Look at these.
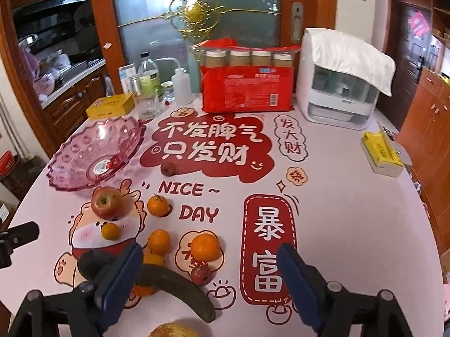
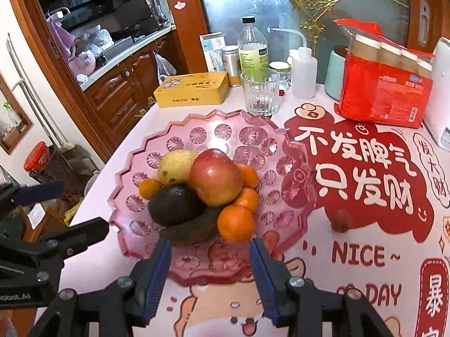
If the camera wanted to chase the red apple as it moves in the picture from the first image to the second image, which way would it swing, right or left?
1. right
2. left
1. right

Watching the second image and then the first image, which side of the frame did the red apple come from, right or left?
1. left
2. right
2. right

